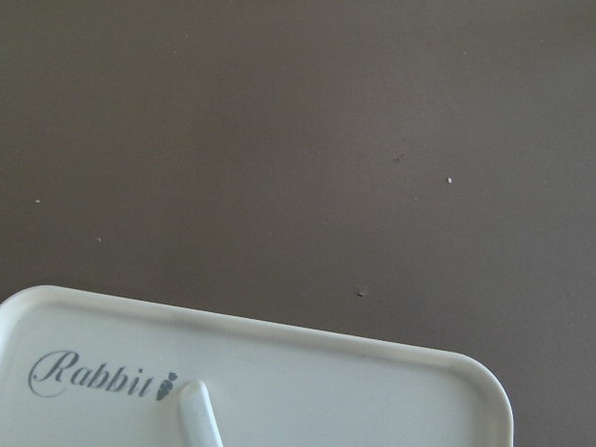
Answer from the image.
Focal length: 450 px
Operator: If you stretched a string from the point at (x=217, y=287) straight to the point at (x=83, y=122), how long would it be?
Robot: distance from the point at (x=217, y=287) to the point at (x=83, y=122) is roughly 15.6 centimetres
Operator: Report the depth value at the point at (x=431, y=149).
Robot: The scene depth at the point at (x=431, y=149) is 30.5 centimetres.
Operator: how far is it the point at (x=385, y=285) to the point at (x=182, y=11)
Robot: The point at (x=385, y=285) and the point at (x=182, y=11) sit about 25.8 centimetres from each other.
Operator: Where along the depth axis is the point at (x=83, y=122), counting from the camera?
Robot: The point at (x=83, y=122) appears at a camera distance of 31.8 centimetres.
